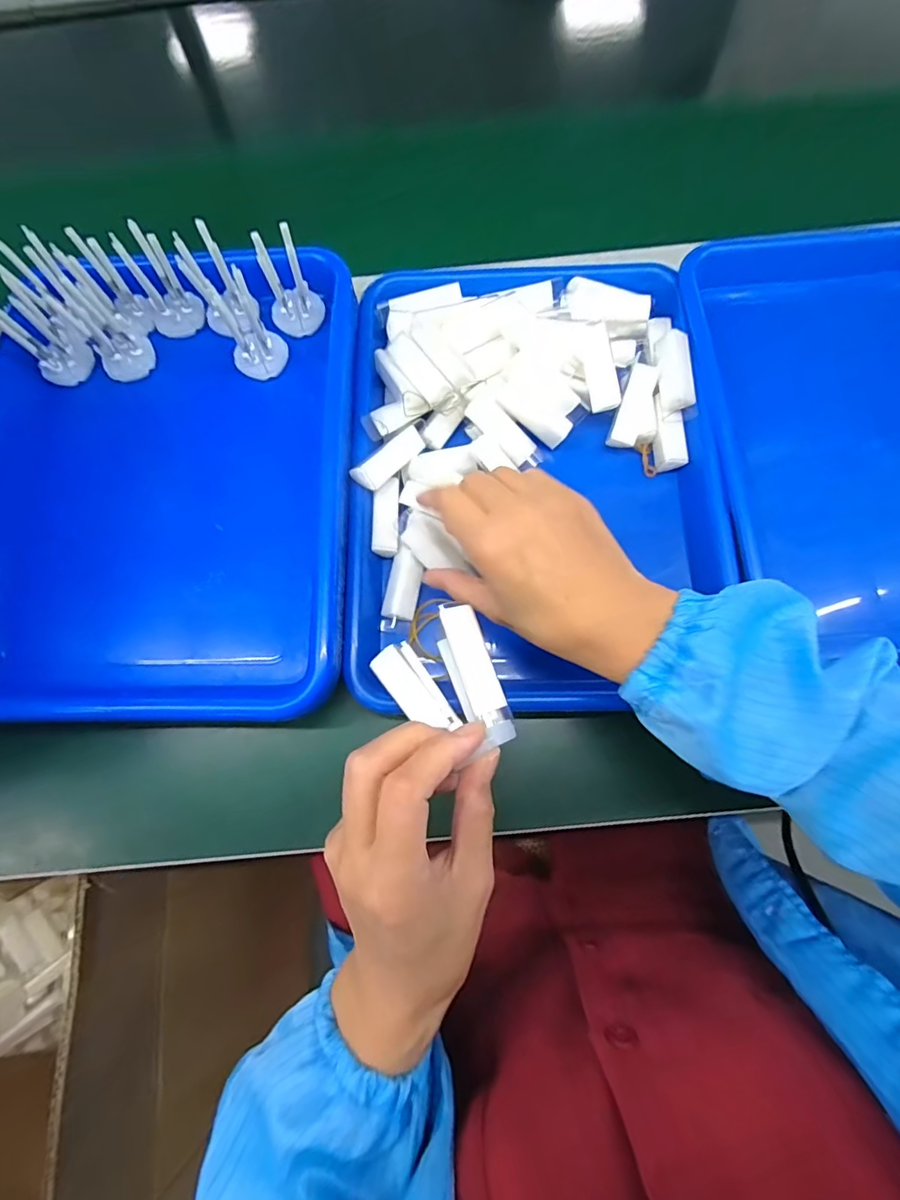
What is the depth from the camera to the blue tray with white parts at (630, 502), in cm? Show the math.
Edge pixels: (538, 267), (538, 715)
Real size parallel to the image plane ~ 31.2 cm
Size in the image = 715 - 267 = 448 px
Focal length ~ 510 px
Depth = focal length * real size / size in the image = 510 * 31.2 / 448 = 35.5 cm
